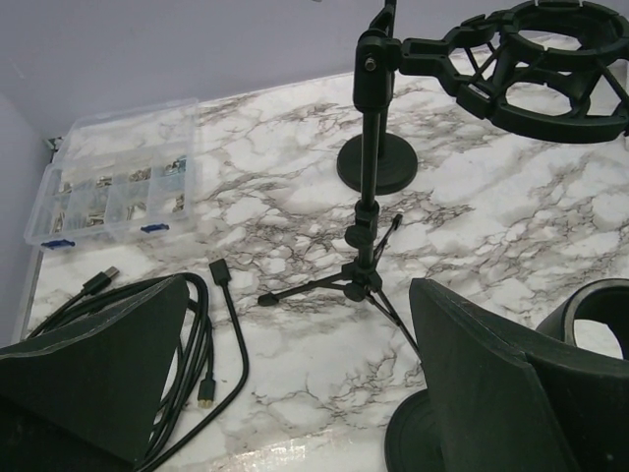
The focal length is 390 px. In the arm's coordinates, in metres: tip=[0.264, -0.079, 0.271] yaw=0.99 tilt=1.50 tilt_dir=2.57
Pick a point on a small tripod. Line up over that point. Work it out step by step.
Small tripod: at (378, 54)
Going straight down, the gripper lands at: (328, 423)
Offset right in the picture ~ 0.038 m
Offset up in the picture ~ 0.115 m
Picture right, in the arm's axes = (cos(yaw), sin(yaw)) = (cos(0.99), sin(0.99)) = (0.549, 0.836)
Picture up, in the arm's axes = (-sin(yaw), cos(yaw)) = (-0.836, 0.549)
Move = offset right * picture right + offset up * picture up = 0.038 * (0.549, 0.836) + 0.115 * (-0.836, 0.549) = (-0.075, 0.095) m
New position = tip + move = (0.264, -0.079) + (-0.075, 0.095) = (0.189, 0.016) m
Distance to move = sqrt((-0.075)**2 + 0.095**2) = 0.121 m
Lined up before the move (within 0.02 m)? 0.121 >= 0.02, so no
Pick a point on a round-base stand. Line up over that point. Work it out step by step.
Round-base stand: at (398, 164)
Going straight down, the gripper lands at: (328, 423)
Offset right in the picture ~ 0.099 m
Offset up in the picture ~ 0.312 m
Picture right, in the arm's axes = (cos(yaw), sin(yaw)) = (cos(0.99), sin(0.99)) = (0.549, 0.836)
Picture up, in the arm's axes = (-sin(yaw), cos(yaw)) = (-0.836, 0.549)
Move = offset right * picture right + offset up * picture up = 0.099 * (0.549, 0.836) + 0.312 * (-0.836, 0.549) = (-0.206, 0.254) m
New position = tip + move = (0.264, -0.079) + (-0.206, 0.254) = (0.058, 0.175) m
Distance to move = sqrt((-0.206)**2 + 0.254**2) = 0.327 m
Lined up before the move (within 0.02 m)? 0.327 >= 0.02, so no
